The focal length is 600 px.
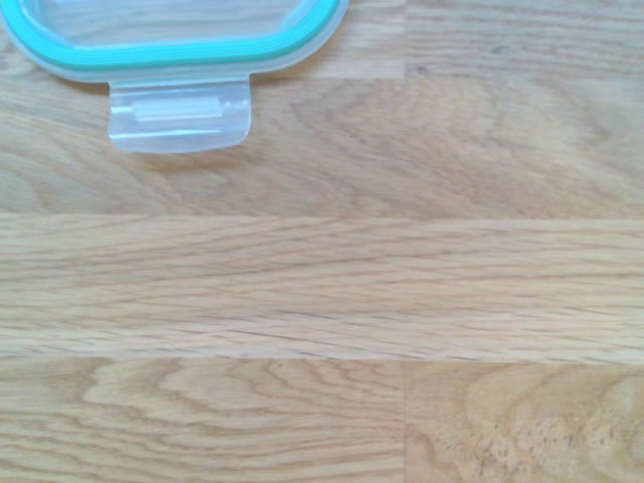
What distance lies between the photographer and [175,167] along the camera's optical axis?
8.57 inches

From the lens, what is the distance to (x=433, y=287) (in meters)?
0.21

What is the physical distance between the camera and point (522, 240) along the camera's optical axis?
0.21 m

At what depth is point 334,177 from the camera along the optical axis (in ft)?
0.71

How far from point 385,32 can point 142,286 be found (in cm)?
12.6

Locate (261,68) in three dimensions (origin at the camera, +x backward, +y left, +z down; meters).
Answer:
(-0.214, 0.024, -0.063)

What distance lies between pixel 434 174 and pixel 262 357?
0.09 m

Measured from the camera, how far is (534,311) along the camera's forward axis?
214mm

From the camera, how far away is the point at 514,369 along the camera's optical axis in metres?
0.21

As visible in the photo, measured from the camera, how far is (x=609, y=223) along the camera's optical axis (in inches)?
8.48

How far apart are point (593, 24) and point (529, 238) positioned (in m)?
0.08

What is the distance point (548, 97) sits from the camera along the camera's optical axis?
21.8 centimetres

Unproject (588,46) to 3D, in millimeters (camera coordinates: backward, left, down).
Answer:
(-219, -93, -72)

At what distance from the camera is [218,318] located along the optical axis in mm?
214

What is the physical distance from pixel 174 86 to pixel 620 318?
0.580ft

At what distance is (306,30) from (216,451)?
0.490 ft

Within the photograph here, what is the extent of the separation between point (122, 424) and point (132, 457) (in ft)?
0.04

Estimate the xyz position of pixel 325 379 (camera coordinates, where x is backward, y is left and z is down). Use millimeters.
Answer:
(-212, 2, 47)
